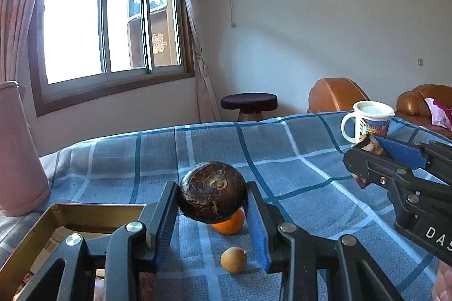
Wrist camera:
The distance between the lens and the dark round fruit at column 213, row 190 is 10.7 centimeters.
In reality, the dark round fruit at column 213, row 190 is 3.5 centimeters wide.
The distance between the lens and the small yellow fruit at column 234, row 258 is 16.4 centimeters.
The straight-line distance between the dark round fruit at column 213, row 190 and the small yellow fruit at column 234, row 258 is 10.2 centimeters.
